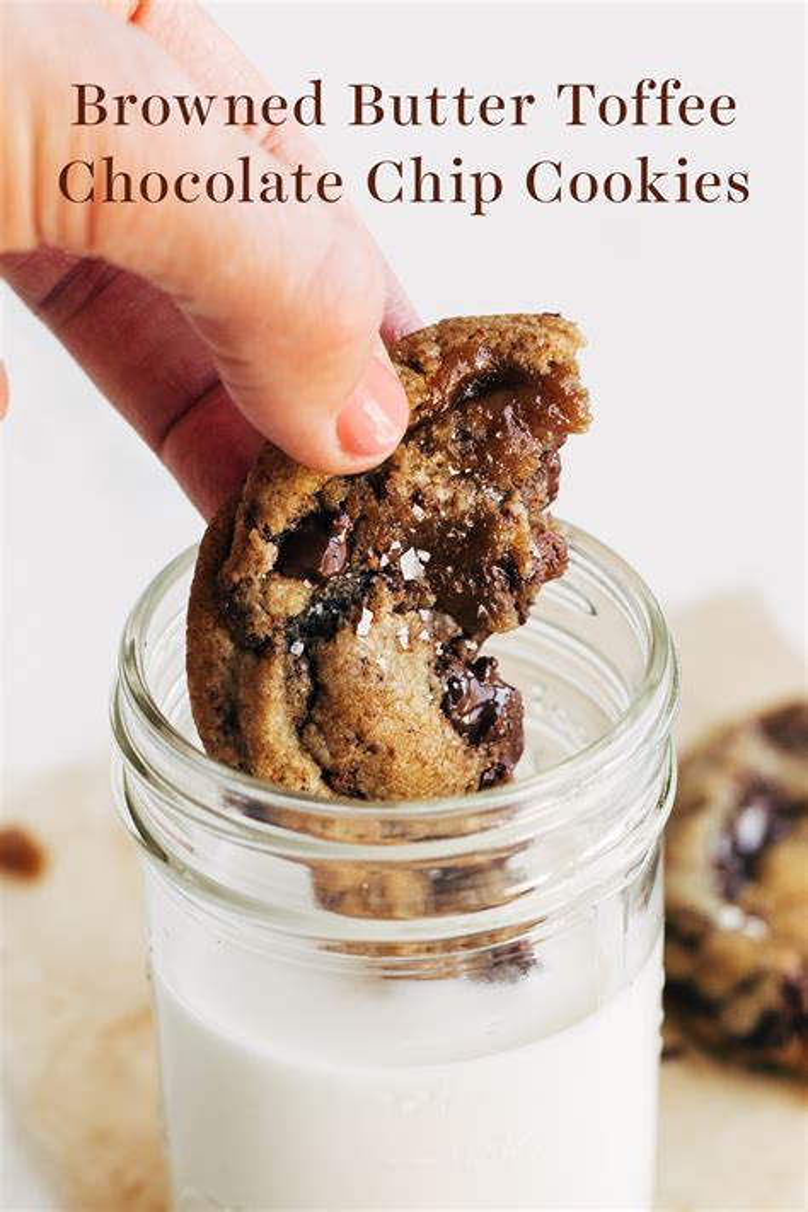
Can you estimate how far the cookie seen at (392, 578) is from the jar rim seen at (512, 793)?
Looks like 3.2 centimetres.
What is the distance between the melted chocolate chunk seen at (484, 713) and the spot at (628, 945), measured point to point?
I'd say 4.6 centimetres.
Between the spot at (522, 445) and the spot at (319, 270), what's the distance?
The distance is about 4.5 centimetres.
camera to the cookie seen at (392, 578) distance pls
That's 34.4 centimetres.
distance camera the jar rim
33.9 centimetres, roughly.
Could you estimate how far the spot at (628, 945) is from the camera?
I'd say 37.7 centimetres.
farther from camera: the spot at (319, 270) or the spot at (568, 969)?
It's the spot at (568, 969).
